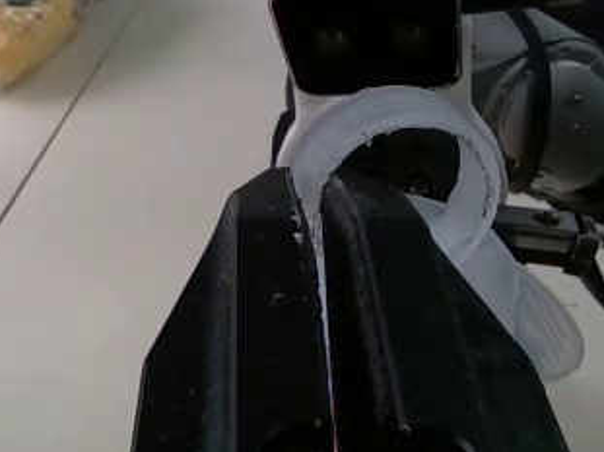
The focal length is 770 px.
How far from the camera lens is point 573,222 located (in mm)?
309

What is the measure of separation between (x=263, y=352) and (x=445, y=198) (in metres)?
0.086

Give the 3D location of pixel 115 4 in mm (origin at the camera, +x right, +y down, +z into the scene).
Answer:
(-170, -203, 676)

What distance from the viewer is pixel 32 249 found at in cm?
43.9

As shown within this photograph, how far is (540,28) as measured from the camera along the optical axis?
0.886 feet

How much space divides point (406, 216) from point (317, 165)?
3.0cm

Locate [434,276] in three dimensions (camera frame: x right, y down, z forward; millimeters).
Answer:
(12, 5, 74)

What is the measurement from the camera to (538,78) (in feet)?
0.864

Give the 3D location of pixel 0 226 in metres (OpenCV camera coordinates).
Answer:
(-0.180, 0.000, 0.450)

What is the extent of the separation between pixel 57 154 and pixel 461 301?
1.556ft

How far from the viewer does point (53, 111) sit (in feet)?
1.786

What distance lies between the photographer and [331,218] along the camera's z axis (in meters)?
0.088

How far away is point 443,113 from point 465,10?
79mm

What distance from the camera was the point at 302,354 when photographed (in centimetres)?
6.5

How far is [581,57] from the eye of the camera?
27.2 centimetres

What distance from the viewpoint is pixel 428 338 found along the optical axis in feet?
0.221
